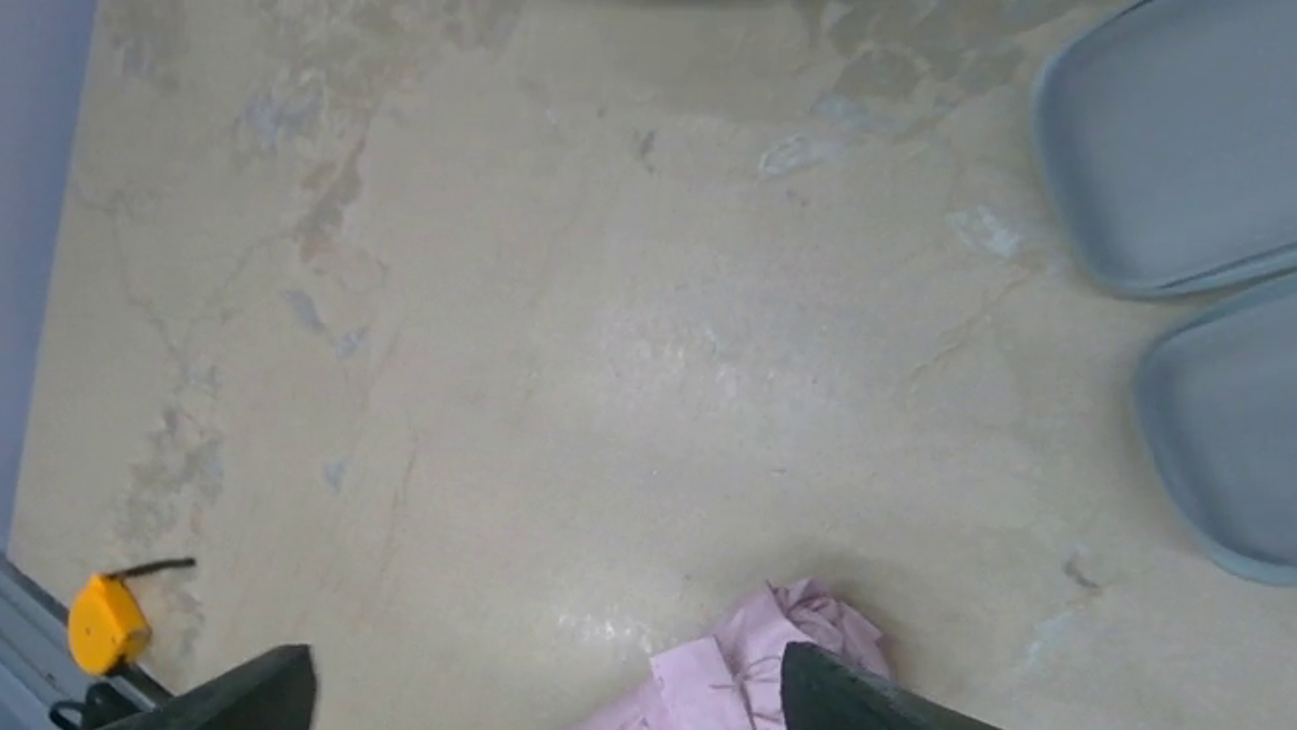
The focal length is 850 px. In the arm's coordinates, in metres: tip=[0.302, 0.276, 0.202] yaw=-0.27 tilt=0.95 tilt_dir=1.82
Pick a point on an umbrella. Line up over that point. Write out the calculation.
Umbrella: at (724, 713)
Going straight down, the gripper lands at: (852, 562)
Error right in the picture ≈ -0.027 m
Error up in the picture ≈ -0.045 m
Picture right, in the arm's axes = (cos(yaw), sin(yaw)) = (cos(-0.27), sin(-0.27)) = (0.964, -0.267)
Picture up, in the arm's axes = (-sin(yaw), cos(yaw)) = (0.267, 0.964)
Move = error right * picture right + error up * picture up = -0.027 * (0.964, -0.267) + (-0.045) * (0.267, 0.964) = (-0.038, -0.036) m
Goal = tip + move = (0.302, 0.276) + (-0.038, -0.036) = (0.264, 0.240) m
Distance to move = sqrt((-0.038)^2 + (-0.036)^2) = 0.052 m
Lined up before moving (within 0.02 m)? 0.052 >= 0.02, so no
